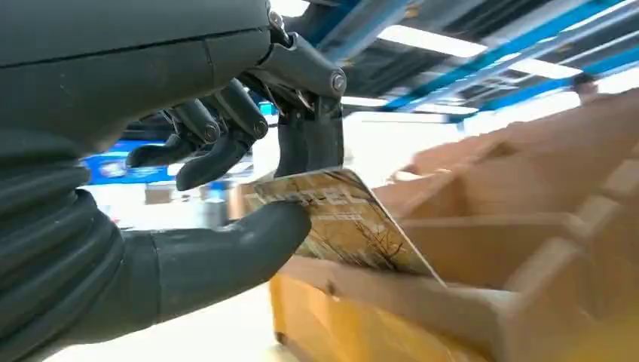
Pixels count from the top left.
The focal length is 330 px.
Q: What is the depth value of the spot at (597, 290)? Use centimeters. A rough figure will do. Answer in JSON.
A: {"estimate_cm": 8}
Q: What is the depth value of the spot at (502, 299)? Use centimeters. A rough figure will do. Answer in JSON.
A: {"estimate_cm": 8}
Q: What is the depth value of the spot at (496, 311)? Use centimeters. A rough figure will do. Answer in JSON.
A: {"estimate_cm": 8}
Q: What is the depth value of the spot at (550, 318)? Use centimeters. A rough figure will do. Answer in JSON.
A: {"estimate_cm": 8}
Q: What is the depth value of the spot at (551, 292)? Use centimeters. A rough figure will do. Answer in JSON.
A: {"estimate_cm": 8}
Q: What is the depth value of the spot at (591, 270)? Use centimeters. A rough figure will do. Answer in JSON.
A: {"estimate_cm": 8}
